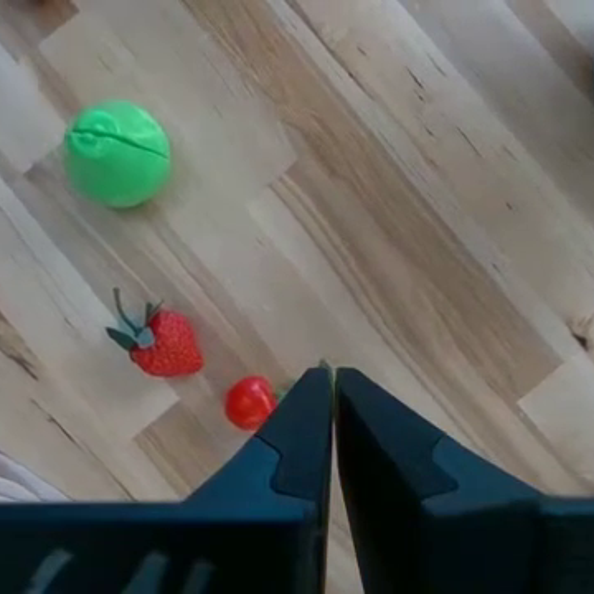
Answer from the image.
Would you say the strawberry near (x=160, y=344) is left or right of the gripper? left
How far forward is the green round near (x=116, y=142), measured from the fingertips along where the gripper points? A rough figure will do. 14 cm
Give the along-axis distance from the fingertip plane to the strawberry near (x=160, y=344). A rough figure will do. 13 cm
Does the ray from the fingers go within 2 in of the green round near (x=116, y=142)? no
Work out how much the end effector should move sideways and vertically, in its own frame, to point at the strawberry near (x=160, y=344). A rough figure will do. 7 cm left / 5 cm down
